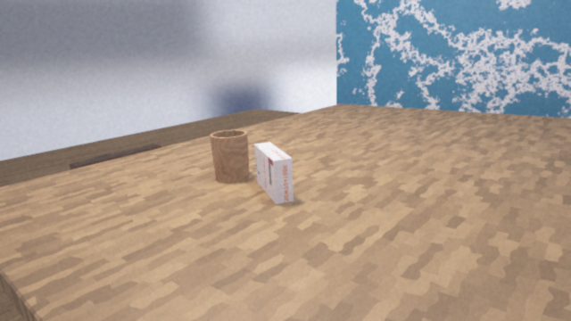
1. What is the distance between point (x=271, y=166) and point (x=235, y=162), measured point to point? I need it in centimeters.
10
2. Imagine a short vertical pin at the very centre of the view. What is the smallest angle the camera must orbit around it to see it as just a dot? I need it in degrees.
73
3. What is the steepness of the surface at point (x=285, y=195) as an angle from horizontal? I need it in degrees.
90
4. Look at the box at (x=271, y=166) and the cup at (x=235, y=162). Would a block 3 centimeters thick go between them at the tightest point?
nope
